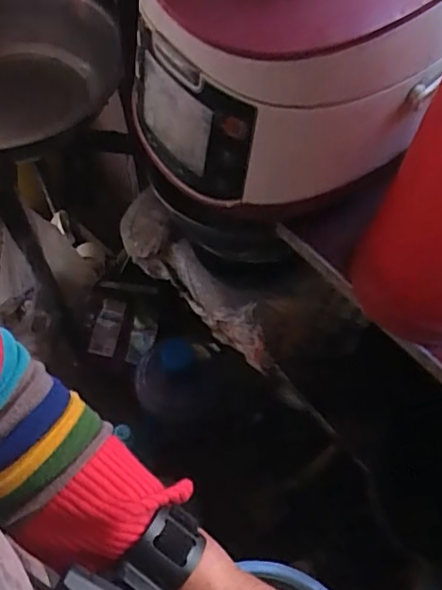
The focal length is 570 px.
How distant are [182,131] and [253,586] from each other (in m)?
0.409

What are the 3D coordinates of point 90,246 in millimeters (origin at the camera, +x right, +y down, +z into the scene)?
(-298, -107, 1276)

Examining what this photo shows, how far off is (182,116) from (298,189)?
13.0cm

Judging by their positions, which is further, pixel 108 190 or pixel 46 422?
pixel 108 190

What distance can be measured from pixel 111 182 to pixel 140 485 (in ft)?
3.821

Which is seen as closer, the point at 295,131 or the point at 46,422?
the point at 46,422

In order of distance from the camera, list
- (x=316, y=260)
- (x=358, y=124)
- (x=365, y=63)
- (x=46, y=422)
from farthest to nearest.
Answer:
(x=316, y=260) > (x=358, y=124) > (x=365, y=63) > (x=46, y=422)

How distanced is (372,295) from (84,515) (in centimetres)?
40.4

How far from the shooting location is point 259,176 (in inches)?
21.54

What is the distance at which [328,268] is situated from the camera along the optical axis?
0.652 m

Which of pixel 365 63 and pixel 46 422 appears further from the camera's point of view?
pixel 365 63

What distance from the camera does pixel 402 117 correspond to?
0.546 meters

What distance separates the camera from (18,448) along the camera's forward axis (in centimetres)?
29.7

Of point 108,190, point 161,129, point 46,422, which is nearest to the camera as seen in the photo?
point 46,422

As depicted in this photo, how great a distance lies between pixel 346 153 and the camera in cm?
54.8

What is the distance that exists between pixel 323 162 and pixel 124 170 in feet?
2.906

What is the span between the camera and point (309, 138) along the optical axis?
1.729ft

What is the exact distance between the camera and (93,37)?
3.264 ft

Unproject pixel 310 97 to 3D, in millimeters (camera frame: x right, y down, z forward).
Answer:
(71, -159, 491)

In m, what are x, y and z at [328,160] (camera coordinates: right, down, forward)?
(0.097, -0.122, 0.551)

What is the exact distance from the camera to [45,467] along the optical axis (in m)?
0.299

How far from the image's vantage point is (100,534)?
30.1 centimetres

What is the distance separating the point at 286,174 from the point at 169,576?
0.377 m
